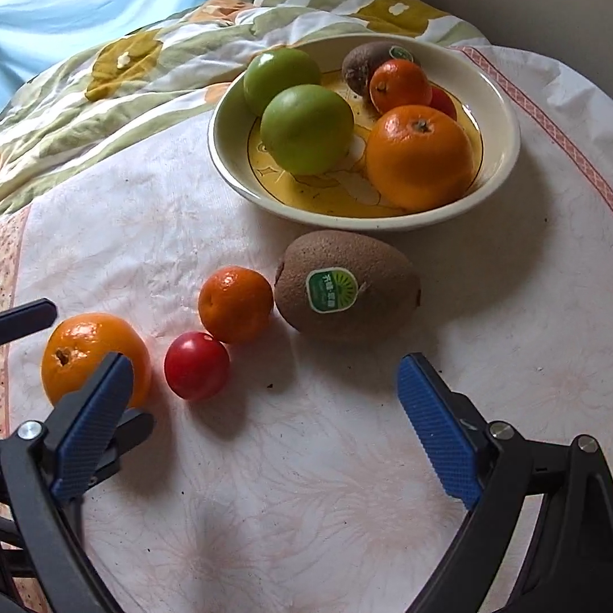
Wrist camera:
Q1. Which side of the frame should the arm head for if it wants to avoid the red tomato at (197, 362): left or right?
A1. right

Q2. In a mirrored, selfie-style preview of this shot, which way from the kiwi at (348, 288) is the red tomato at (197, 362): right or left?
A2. right

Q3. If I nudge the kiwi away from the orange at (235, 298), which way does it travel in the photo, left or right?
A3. right

